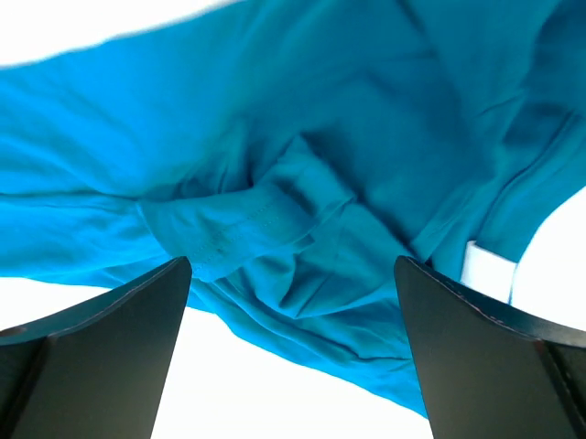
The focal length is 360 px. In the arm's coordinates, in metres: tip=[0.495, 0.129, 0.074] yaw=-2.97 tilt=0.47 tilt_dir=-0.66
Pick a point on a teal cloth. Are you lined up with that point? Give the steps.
Teal cloth: pixel (289, 145)
Going straight down, the gripper lands at: (317, 219)
Gap right in the picture ≈ -0.015 m
Gap up in the picture ≈ 0.037 m
Picture right, in the arm's axes = (cos(yaw), sin(yaw)) = (cos(-2.97), sin(-2.97)) = (-0.985, -0.171)
Picture up, in the arm's axes = (-sin(yaw), cos(yaw)) = (0.171, -0.985)
Move = gap right * picture right + gap up * picture up = -0.015 * (-0.985, -0.171) + 0.037 * (0.171, -0.985) = (0.021, -0.034) m
Goal = tip + move = (0.495, 0.129) + (0.021, -0.034) = (0.516, 0.095) m
Distance to move = sqrt(0.021^2 + (-0.034)^2) = 0.040 m
Lined up (within 0.02 m)? 0.040 >= 0.02, so no
